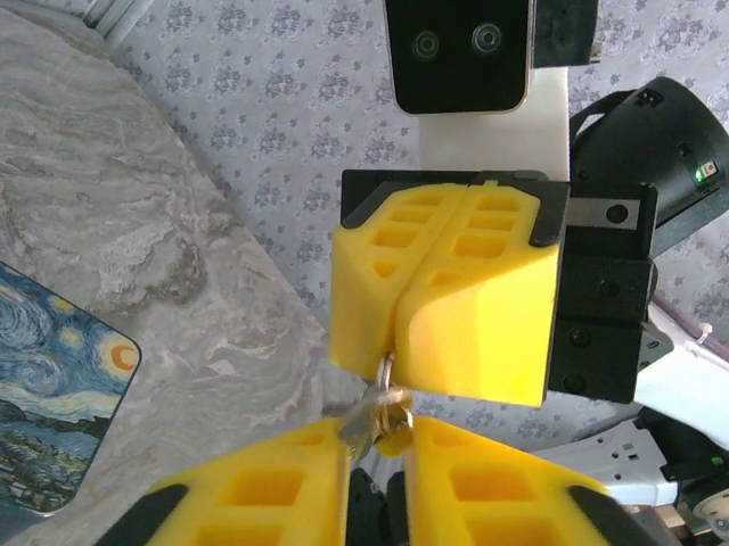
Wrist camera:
With the gripper at the image centre, which of its sides is more likely to bump the coaster seen at (44, 399), right or left?
left

After a pan to centre the coaster seen at (44, 399) that goes twice as far as needed, on which side of centre does the coaster seen at (44, 399) end up, right or left?
right

